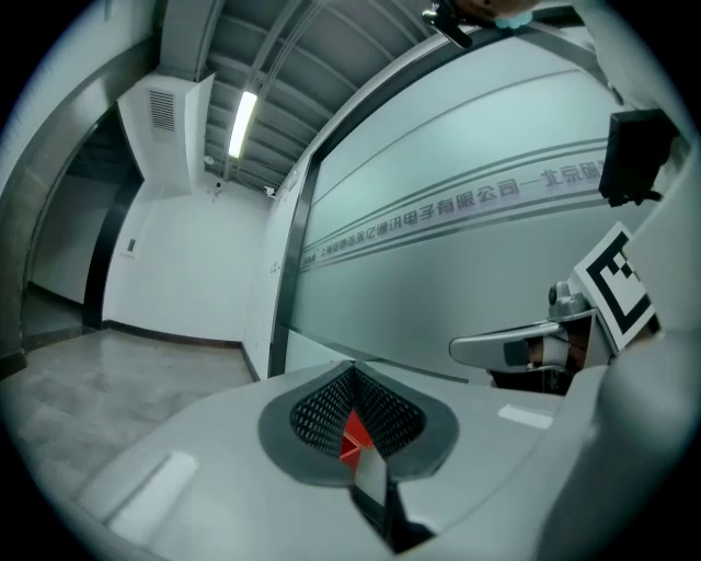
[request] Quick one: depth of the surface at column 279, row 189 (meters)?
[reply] 2.954 meters
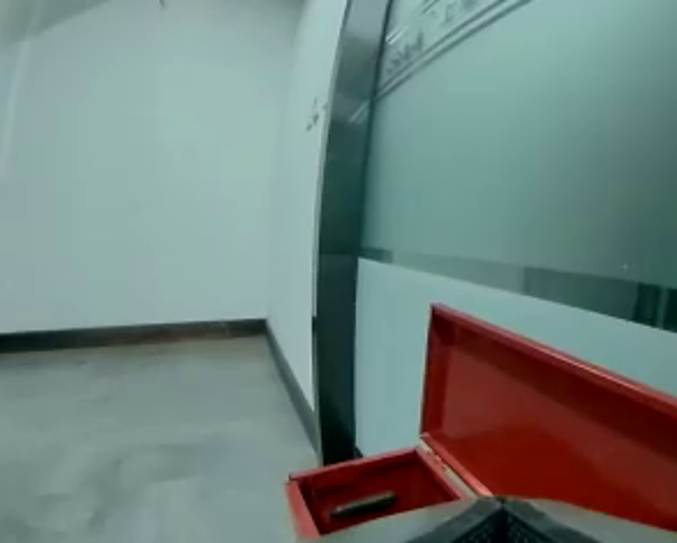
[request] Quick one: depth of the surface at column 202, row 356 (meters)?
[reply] 2.683 meters
